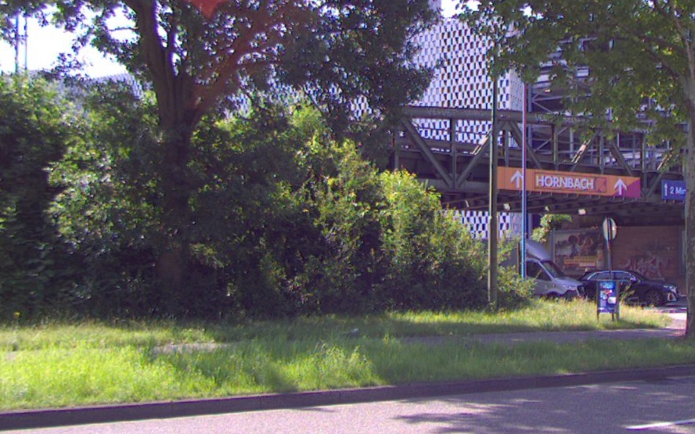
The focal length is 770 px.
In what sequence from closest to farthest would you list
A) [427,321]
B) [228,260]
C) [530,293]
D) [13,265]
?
[427,321], [13,265], [228,260], [530,293]

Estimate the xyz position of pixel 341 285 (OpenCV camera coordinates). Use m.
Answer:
(-0.13, 1.93, 22.54)

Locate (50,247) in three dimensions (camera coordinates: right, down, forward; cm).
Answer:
(-790, 81, 2161)

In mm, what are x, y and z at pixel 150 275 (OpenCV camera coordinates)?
(-5083, 1491, 20766)

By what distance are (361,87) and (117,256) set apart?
814 centimetres

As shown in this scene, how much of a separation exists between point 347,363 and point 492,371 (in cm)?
208

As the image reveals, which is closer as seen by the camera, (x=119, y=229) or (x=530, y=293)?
(x=119, y=229)

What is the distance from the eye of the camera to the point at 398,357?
10.6 meters

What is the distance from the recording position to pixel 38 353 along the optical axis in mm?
11174

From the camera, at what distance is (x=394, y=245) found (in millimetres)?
23033

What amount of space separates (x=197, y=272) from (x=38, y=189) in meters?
5.05

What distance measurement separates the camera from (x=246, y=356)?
1080cm

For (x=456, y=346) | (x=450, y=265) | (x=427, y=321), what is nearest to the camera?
(x=456, y=346)

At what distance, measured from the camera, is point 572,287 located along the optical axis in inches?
1249

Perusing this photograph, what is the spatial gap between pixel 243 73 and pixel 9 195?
22.8 ft

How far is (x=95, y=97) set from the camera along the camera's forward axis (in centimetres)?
2067

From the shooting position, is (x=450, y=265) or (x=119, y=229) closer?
(x=119, y=229)

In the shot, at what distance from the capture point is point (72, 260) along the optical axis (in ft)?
69.8

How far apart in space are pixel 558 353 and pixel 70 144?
46.0 feet

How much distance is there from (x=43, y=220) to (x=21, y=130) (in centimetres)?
286

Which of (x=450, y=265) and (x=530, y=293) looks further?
(x=530, y=293)

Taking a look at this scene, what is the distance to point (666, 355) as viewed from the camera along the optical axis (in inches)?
472

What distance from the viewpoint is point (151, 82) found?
20942mm
